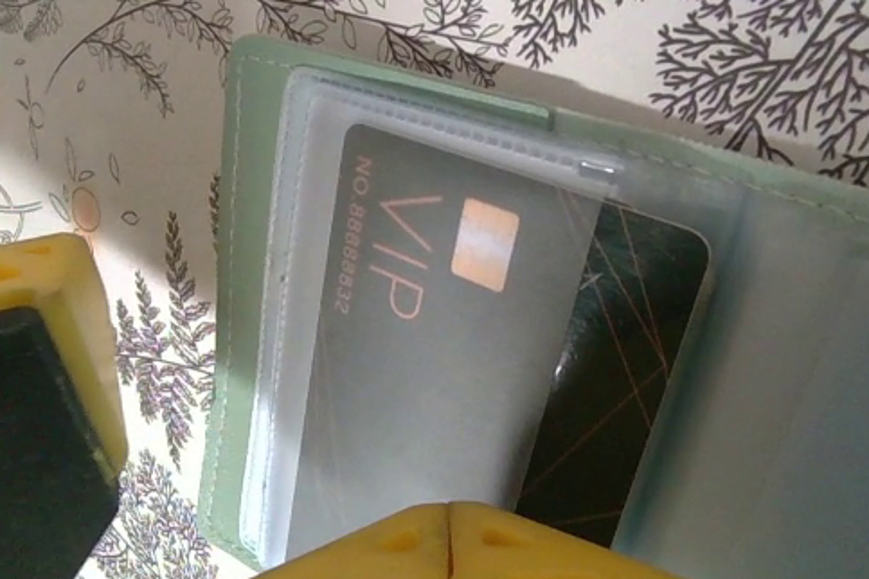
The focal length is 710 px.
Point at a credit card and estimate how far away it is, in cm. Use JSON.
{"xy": [645, 272], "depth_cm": 9.0}
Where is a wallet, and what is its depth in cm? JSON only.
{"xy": [797, 443], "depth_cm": 8.2}
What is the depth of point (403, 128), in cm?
11.0
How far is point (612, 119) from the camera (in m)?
0.092
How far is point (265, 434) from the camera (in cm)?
14.4
